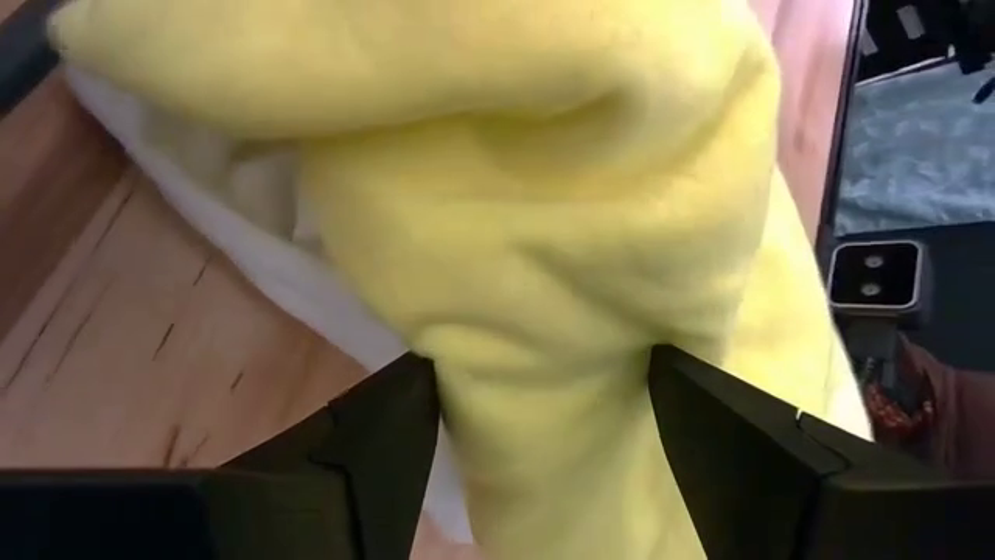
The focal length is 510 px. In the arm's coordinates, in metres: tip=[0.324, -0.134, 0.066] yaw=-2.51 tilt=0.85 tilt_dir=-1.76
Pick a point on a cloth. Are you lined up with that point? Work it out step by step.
Cloth: at (543, 388)
Spot straight below the gripper: (547, 371)
Gap right in the picture ≈ -0.005 m
Gap up in the picture ≈ -0.004 m
Picture right, in the arm's axes = (cos(yaw), sin(yaw)) = (cos(-2.51), sin(-2.51)) = (-0.807, -0.590)
Picture up, in the arm's axes = (-sin(yaw), cos(yaw)) = (0.590, -0.807)
Move = gap right × picture right + gap up × picture up = -0.005 × (-0.807, -0.590) + (-0.004) × (0.590, -0.807) = (0.002, 0.006) m
Goal = tip + move = (0.324, -0.134) + (0.002, 0.006) = (0.326, -0.128) m
Length of the move = √(0.002² + 0.006²) = 0.006 m
Lined up (within 0.02 m)? 0.006 < 0.02, so yes
